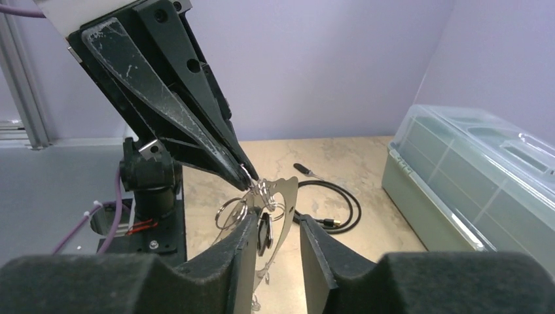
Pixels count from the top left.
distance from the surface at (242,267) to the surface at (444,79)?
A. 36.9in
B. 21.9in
A
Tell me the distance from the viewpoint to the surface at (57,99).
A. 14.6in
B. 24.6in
B
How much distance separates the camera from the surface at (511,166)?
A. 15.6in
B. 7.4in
A
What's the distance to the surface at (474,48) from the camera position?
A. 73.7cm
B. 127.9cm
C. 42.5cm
A
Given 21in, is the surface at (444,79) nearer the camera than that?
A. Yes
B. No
B
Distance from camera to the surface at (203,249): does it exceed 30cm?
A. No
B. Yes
B
